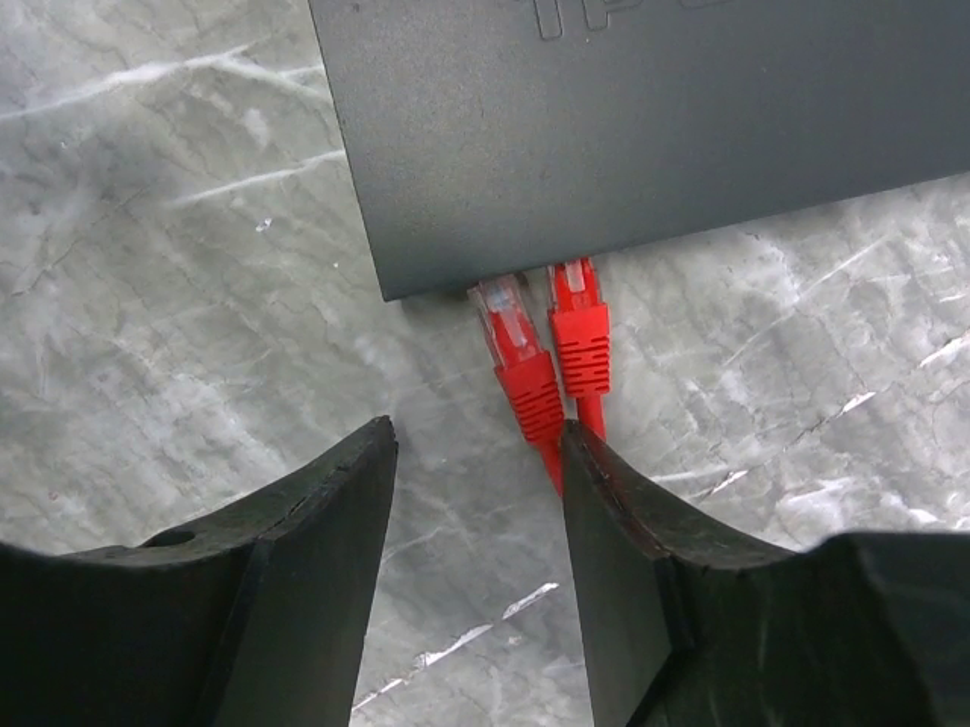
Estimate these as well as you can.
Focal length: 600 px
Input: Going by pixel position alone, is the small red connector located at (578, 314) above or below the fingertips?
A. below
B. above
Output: B
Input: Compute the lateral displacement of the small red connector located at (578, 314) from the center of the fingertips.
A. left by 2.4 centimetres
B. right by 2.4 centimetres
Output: B
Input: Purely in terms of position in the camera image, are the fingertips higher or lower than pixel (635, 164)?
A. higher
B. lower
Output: B
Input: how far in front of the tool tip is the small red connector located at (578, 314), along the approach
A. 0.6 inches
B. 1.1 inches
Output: A
